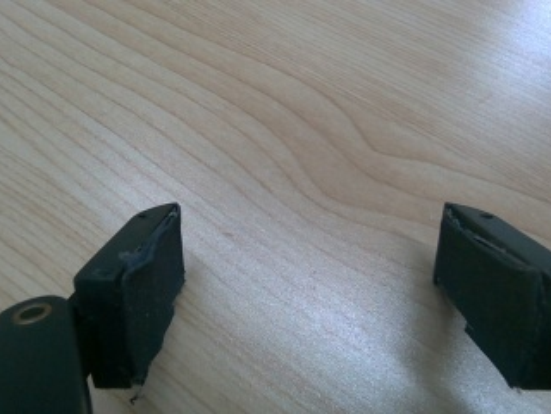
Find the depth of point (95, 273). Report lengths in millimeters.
63 millimeters
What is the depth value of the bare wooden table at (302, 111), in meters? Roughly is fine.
0.14 meters
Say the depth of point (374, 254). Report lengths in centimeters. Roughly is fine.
11 centimeters
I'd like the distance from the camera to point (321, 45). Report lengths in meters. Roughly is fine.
0.15 meters
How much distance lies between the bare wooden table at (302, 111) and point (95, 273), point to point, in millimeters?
97 millimeters
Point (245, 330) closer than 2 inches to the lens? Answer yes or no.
no
